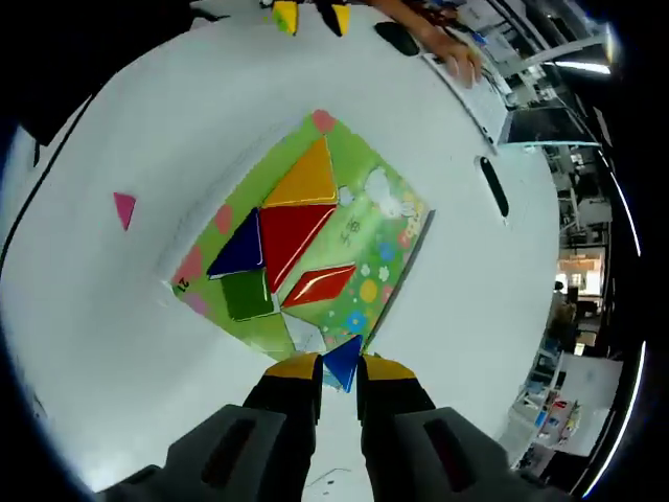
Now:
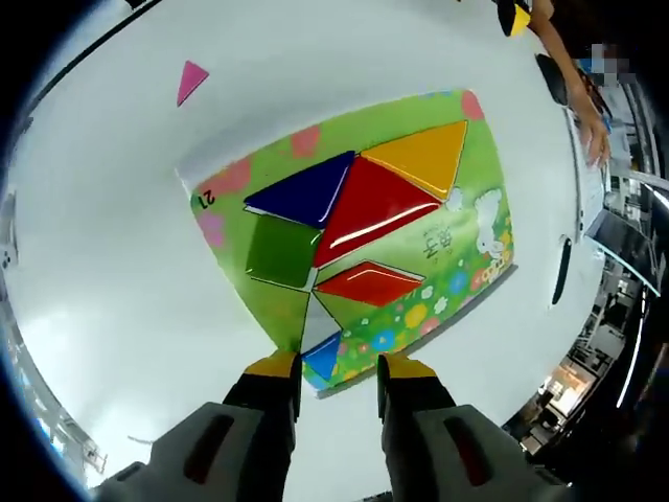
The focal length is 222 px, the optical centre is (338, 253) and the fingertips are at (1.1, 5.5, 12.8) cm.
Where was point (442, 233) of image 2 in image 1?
[349, 224]
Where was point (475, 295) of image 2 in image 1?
[411, 251]
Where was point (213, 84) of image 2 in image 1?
[145, 202]
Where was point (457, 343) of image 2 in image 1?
[425, 295]
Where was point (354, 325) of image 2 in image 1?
[326, 320]
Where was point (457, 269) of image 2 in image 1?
[378, 241]
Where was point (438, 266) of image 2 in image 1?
[360, 247]
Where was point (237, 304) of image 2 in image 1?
[237, 345]
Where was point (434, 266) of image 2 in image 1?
[357, 249]
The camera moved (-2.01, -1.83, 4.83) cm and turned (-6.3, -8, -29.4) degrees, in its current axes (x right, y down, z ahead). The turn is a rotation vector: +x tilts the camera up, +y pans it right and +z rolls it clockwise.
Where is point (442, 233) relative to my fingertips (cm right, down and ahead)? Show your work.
In image 1: (349, 224)
Lens distortion: too large to triangulate
Estimated depth ~ 13.5 cm
Right of the camera ~ 6.9 cm
Down from the camera ~ -1.3 cm
From the fingertips = (right, down, depth) - fingertips = (6.9, -1.3, 13.5) - (1.1, 5.5, 12.8) = (5.8, -6.8, 0.7) cm
Between the fingers? no
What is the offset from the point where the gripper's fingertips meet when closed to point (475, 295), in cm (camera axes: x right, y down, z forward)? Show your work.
In image 1: (411, 251)
Lens distortion: too large to triangulate
Estimated depth ~ 15.8 cm
Right of the camera ~ 11.4 cm
Down from the camera ~ 3.5 cm
From the fingertips = (right, down, depth) - fingertips = (11.4, 3.5, 15.8) - (1.1, 5.5, 12.8) = (10.3, -2.0, 3.0) cm
Between the fingers? no
